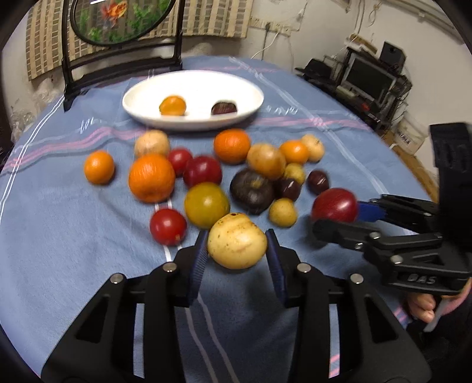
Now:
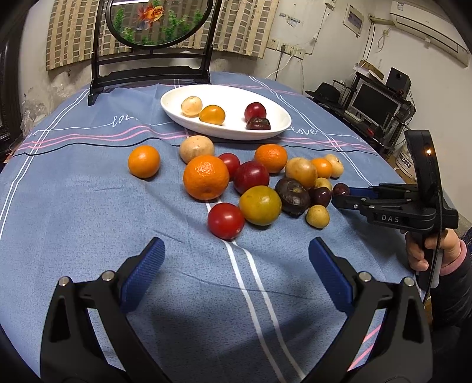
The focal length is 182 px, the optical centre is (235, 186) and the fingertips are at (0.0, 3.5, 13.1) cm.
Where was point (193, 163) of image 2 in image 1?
[134, 166]
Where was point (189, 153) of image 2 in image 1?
[140, 152]
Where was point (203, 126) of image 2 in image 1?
[159, 121]
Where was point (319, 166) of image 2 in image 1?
[291, 150]
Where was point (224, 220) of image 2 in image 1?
[162, 225]
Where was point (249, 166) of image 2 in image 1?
[197, 161]
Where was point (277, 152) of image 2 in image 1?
[236, 140]
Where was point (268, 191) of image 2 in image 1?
[209, 190]
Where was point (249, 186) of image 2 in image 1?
[196, 183]
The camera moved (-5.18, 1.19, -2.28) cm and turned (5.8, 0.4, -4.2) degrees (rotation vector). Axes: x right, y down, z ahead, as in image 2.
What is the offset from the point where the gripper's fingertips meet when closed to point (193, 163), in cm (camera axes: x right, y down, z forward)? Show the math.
Same point in image 1: (134, 166)
Lens distortion: too large to triangulate
Estimated depth ≈ 16.7 cm
Right of the camera ≈ -4.0 cm
Down from the camera ≈ -2.2 cm
From the fingertips = (right, down, depth) - fingertips = (-4.0, -2.2, 16.7) - (0.0, 3.5, 13.1) = (-4.0, -5.7, 3.6) cm
If I closed now, would that point be between the fingertips? no
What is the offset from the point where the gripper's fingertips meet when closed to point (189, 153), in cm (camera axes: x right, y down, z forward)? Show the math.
Same point in image 1: (140, 152)
Lens distortion: too large to triangulate
Estimated depth ≈ 21.0 cm
Right of the camera ≈ -5.6 cm
Down from the camera ≈ -4.1 cm
From the fingertips = (right, down, depth) - fingertips = (-5.6, -4.1, 21.0) - (0.0, 3.5, 13.1) = (-5.6, -7.6, 7.9) cm
If I closed now, would that point be between the fingertips? no
